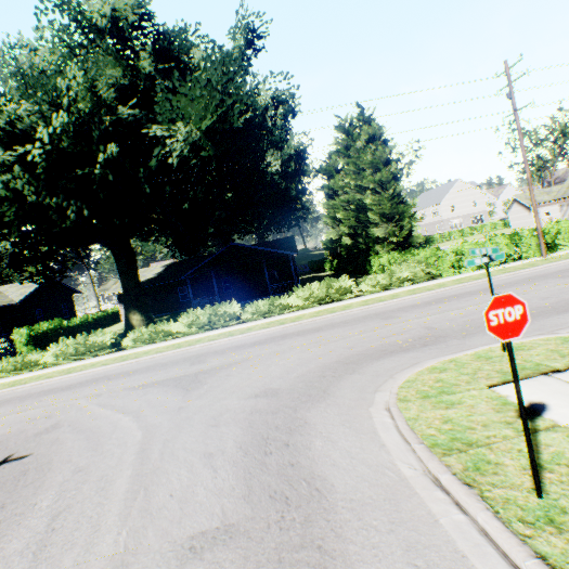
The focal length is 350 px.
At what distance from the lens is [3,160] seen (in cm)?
1502

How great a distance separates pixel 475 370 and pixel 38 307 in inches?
1530

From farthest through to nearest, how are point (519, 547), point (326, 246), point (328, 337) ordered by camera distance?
point (326, 246) → point (328, 337) → point (519, 547)

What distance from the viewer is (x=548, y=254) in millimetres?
22524

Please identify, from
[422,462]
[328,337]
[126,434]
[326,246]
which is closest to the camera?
[422,462]

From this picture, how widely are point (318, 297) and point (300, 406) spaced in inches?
519

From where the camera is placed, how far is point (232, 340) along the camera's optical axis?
16.7 m

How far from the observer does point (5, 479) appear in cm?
718

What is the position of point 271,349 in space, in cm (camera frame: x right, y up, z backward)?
(-53, -248, -1345)

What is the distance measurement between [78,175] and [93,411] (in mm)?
12506

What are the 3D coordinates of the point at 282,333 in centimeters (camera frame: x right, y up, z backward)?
(-14, -222, -1605)

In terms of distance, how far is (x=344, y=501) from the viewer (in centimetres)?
479

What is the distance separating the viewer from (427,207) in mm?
79576

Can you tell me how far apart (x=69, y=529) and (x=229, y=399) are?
14.3 ft

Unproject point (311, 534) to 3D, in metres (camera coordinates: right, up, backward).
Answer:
(0.31, -3.00, -4.33)

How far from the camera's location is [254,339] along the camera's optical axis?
15.9 metres

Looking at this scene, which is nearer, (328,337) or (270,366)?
(270,366)

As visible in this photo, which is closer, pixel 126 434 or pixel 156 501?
pixel 156 501

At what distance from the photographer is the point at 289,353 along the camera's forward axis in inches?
484

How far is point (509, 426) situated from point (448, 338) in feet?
17.2

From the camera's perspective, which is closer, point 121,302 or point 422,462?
point 422,462

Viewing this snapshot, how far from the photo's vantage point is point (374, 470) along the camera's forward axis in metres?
5.29

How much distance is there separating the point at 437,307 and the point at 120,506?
1310 centimetres
